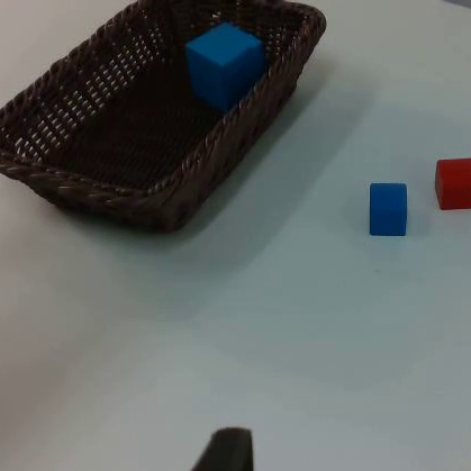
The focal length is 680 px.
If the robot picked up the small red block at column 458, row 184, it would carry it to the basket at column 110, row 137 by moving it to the left in the frame.
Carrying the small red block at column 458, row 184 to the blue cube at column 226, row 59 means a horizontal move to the left in the frame.
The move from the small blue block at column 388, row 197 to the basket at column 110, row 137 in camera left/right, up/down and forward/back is 236 mm to the left, 66 mm up and 97 mm forward.
